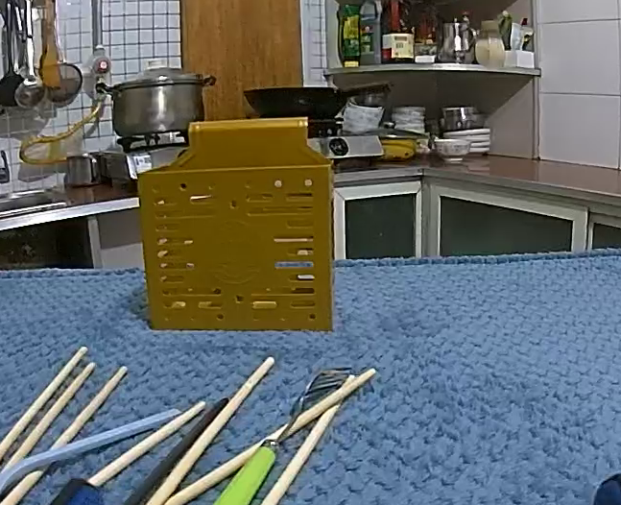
Euclidean the surface at (540, 133)–the surface at (135, 371) (centimetres): 185.5
depth of the surface at (540, 133) (centimetres): 192.7
the surface at (395, 100) observed depth (centimetres): 216.8
